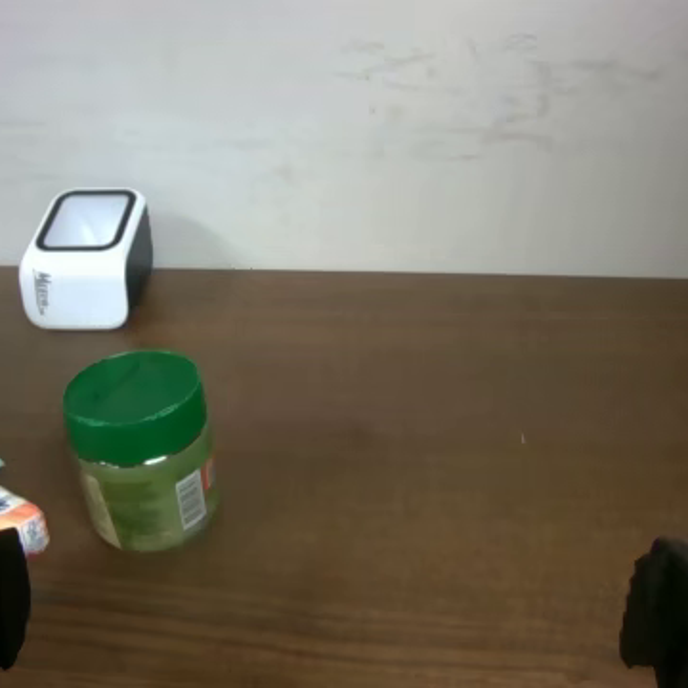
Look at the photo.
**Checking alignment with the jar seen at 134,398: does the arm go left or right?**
left

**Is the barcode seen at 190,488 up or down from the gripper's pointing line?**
down

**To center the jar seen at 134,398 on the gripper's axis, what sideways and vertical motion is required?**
87 mm to the left, then 73 mm down

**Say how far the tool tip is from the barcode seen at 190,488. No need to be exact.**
around 221 mm

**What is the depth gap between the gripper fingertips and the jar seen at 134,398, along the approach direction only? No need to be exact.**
around 180 mm

